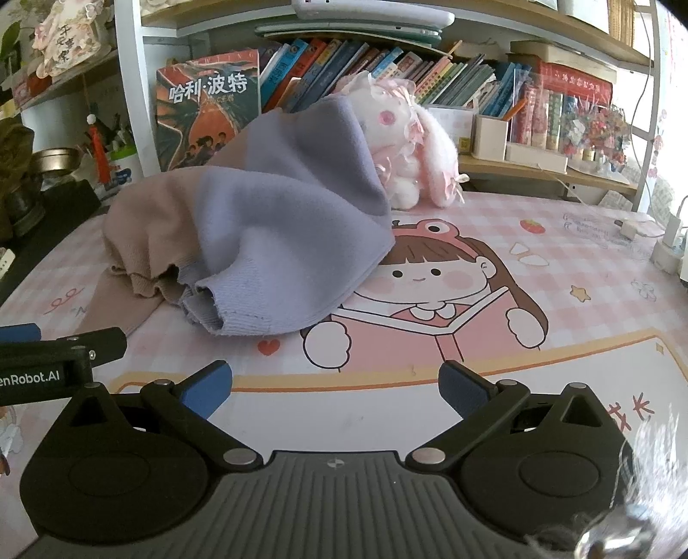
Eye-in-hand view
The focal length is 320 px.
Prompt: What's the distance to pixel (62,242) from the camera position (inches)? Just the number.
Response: 16.3

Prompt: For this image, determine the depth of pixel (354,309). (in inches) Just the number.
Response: 10.1

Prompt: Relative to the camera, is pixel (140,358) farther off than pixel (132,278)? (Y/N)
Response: N.

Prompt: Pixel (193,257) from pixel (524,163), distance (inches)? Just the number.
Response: 20.2

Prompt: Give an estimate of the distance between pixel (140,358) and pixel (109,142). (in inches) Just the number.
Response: 25.5

